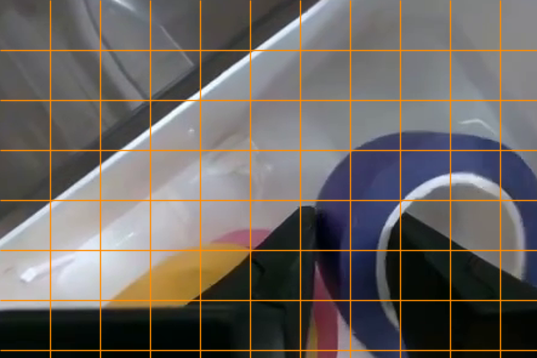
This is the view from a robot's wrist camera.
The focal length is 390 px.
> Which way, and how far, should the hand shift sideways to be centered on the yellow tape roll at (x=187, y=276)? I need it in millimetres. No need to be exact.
left: 42
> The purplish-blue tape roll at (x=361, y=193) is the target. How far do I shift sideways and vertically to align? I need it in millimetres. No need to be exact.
right: 0, up: 16
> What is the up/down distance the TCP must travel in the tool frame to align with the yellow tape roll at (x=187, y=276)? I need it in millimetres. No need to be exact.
down: 6
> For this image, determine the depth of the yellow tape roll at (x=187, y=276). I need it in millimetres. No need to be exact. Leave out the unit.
97
